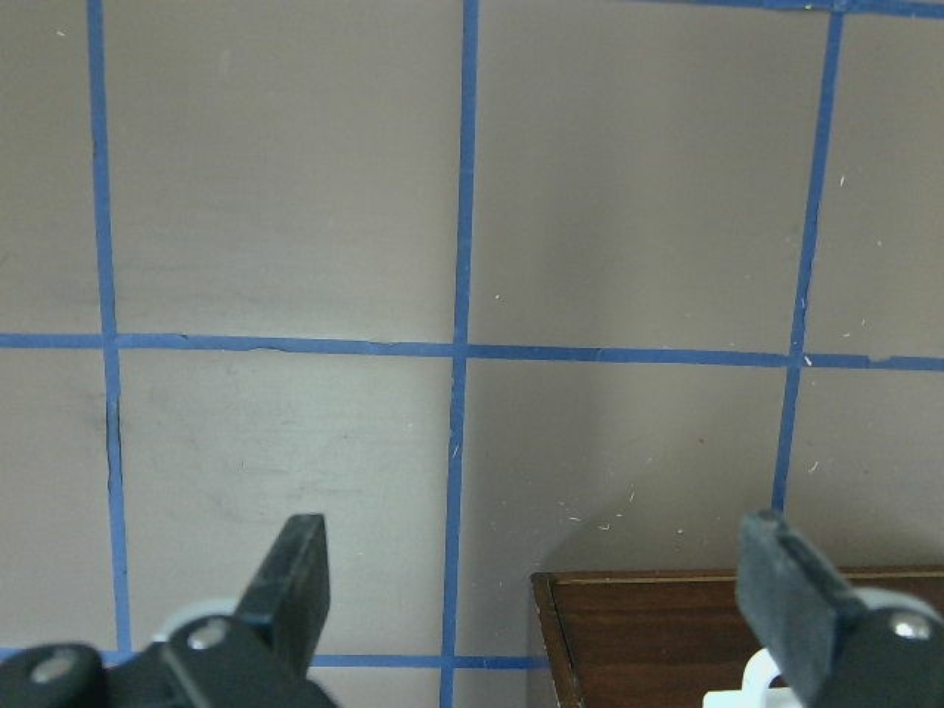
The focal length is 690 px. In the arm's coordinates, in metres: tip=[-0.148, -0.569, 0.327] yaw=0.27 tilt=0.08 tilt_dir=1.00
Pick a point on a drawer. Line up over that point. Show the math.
Drawer: at (710, 634)
Where the gripper would land: (482, 338)
Gap right in the image ≈ 0.134 m
Gap up in the image ≈ -0.176 m
Image right, in the arm's axes = (cos(yaw), sin(yaw)) = (cos(0.27), sin(0.27)) = (0.964, 0.267)
Image up, in the arm's axes = (-sin(yaw), cos(yaw)) = (-0.267, 0.964)
Move = gap right × image right + gap up × image up = 0.134 × (0.964, 0.267) + (-0.176) × (-0.267, 0.964) = (0.176, -0.134) m
New position = tip + move = (-0.148, -0.569) + (0.176, -0.134) = (0.028, -0.703) m
Distance to move = √(0.176² + (-0.134)²) = 0.221 m
Lined up before moving (within 0.02 m)? 0.221 ≥ 0.02, so no
